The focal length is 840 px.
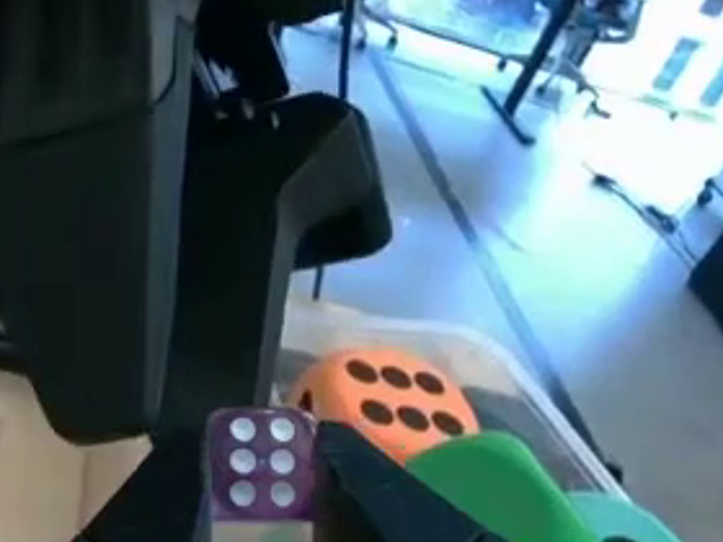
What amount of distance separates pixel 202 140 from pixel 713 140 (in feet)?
17.38

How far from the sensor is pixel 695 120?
5193 millimetres

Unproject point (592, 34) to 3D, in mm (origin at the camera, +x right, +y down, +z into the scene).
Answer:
(1209, -1271, 4969)

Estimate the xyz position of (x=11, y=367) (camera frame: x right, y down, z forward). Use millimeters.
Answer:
(-238, 65, 539)

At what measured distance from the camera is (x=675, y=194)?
4.53 meters

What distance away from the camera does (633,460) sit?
8.026 feet

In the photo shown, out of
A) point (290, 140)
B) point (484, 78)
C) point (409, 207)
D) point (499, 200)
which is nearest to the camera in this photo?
point (290, 140)

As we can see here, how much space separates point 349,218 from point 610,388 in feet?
8.72

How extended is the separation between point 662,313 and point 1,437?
10.481ft

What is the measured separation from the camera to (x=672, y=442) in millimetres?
2615

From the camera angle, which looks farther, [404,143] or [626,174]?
[626,174]

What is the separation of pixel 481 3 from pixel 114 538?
4.97 metres

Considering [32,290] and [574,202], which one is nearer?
[32,290]

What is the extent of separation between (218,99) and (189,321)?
4.9cm

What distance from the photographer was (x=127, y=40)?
94mm

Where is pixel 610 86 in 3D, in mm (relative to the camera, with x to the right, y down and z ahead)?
(1368, -1036, 5203)

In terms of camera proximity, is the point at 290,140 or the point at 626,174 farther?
the point at 626,174

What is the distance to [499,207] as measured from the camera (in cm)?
368.1

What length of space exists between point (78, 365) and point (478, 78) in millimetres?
5105

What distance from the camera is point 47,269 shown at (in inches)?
3.57

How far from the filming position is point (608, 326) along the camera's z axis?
3105 mm

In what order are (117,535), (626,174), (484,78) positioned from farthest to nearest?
(484,78)
(626,174)
(117,535)

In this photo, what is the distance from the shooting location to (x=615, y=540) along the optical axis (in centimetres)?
37.6
